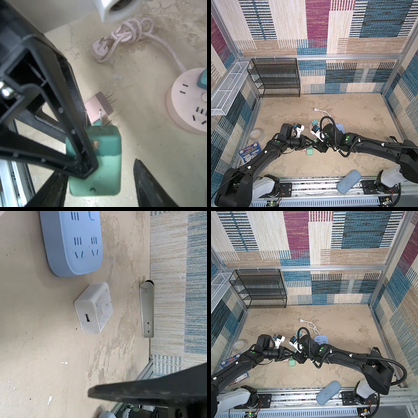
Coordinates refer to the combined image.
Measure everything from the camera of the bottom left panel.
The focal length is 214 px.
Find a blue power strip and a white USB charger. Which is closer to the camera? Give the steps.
Blue power strip: at (71, 228), depth ≈ 23.8 cm
White USB charger: at (93, 307), depth ≈ 29.5 cm
Compare the depths: 23.8 < 29.5
Closer: blue power strip
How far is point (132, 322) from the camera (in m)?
0.545
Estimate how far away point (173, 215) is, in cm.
65.3
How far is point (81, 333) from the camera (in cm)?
32.7
